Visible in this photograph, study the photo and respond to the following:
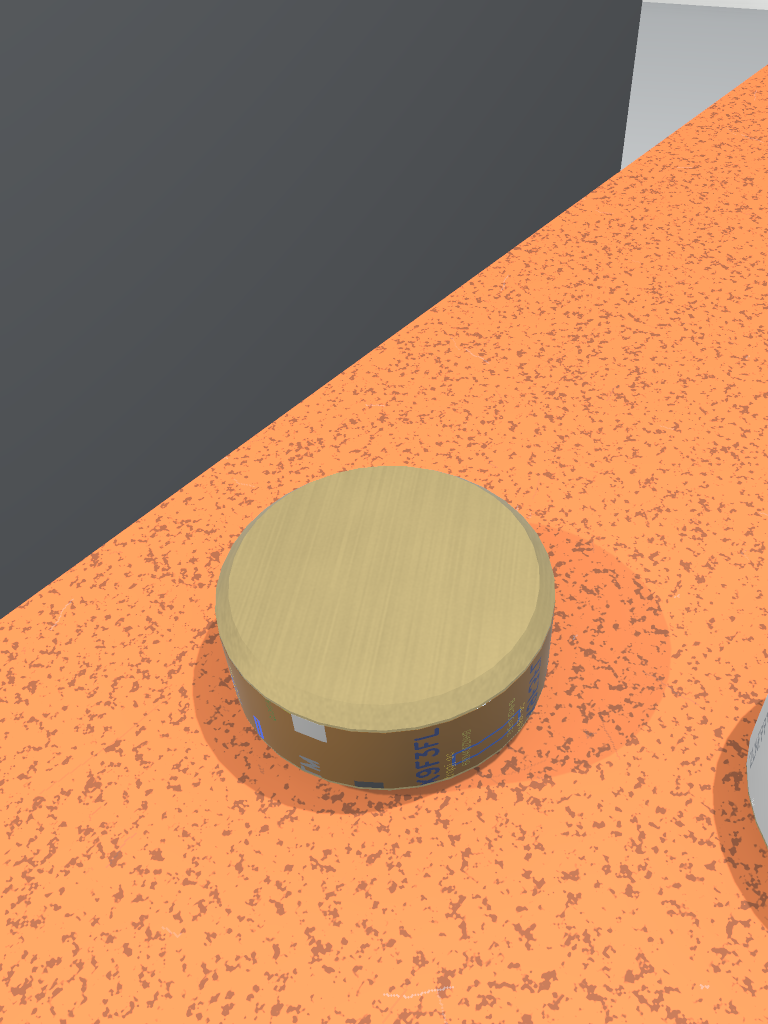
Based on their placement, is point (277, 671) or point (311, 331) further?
point (311, 331)

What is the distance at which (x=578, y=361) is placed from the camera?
0.350 meters

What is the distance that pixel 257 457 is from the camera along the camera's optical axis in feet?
1.061

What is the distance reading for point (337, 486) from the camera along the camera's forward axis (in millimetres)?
261

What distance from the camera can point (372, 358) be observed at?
1.175 feet

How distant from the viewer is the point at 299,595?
236 millimetres

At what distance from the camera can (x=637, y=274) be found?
387 millimetres

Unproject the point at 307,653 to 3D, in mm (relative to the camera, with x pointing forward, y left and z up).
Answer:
(223, 18, -33)

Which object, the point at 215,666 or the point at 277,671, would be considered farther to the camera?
the point at 215,666

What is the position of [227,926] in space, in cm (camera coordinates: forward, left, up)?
(21.6, 3.5, -9.3)

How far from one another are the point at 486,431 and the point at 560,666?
0.097m

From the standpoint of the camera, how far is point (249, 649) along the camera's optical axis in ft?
0.738

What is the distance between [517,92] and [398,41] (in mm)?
171

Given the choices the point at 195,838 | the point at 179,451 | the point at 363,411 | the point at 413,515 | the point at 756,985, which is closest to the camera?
the point at 756,985

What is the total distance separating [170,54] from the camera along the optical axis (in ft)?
1.777

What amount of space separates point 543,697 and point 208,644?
93 millimetres
